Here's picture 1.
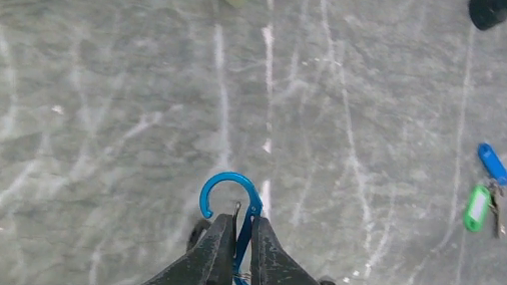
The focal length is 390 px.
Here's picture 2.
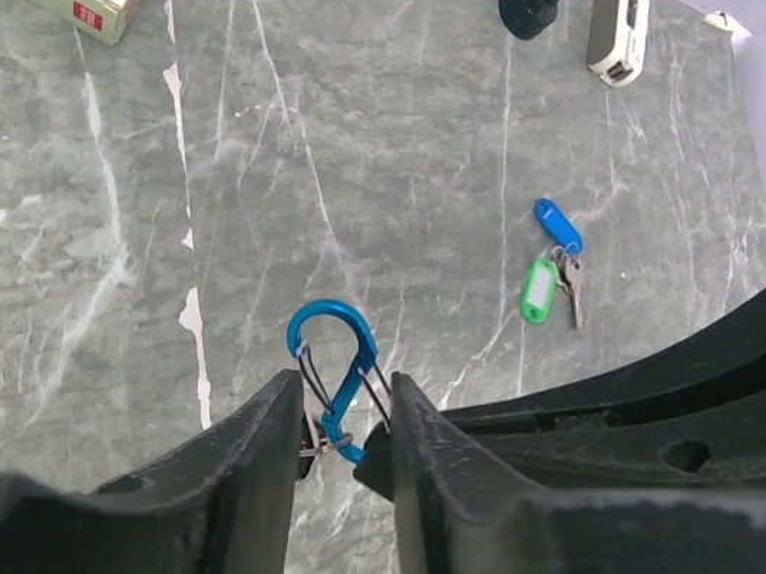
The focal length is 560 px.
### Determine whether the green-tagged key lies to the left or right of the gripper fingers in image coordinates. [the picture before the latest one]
Right

